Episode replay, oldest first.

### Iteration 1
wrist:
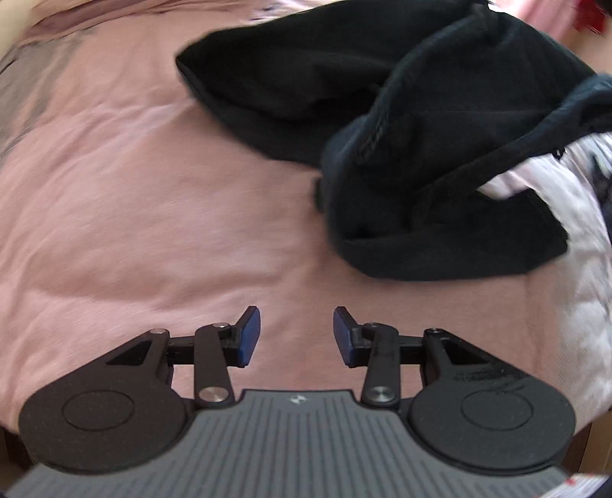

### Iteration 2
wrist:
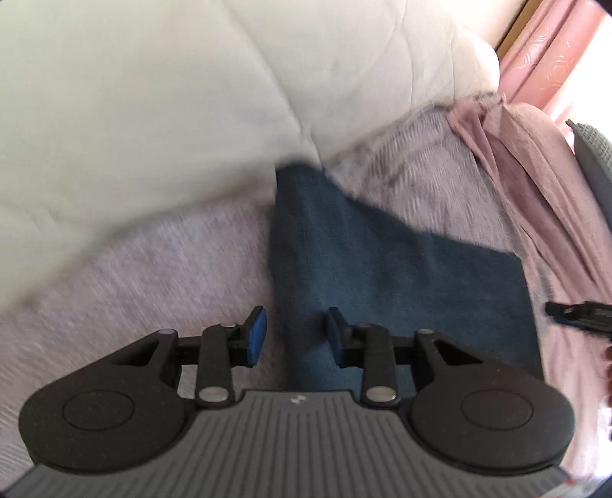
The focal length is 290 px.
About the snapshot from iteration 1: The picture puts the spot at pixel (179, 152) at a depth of 27.9 cm.
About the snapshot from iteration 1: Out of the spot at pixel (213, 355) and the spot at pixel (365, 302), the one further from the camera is the spot at pixel (365, 302).
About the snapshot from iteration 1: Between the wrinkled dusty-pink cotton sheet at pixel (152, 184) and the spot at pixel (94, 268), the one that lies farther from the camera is the wrinkled dusty-pink cotton sheet at pixel (152, 184).
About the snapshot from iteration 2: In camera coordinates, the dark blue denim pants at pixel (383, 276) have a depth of 20.9 cm.
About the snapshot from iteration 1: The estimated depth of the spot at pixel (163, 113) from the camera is 31.8 cm.
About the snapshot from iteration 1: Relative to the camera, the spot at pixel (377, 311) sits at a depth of 22.7 cm.
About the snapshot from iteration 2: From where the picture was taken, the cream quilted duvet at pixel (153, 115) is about 13.0 cm away.
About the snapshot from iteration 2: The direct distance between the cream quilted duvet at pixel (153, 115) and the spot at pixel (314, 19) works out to 13.3 cm.
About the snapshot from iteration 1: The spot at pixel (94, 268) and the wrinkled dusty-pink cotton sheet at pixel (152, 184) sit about 10.4 cm from each other.
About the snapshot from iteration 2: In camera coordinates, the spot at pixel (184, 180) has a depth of 17.7 cm.
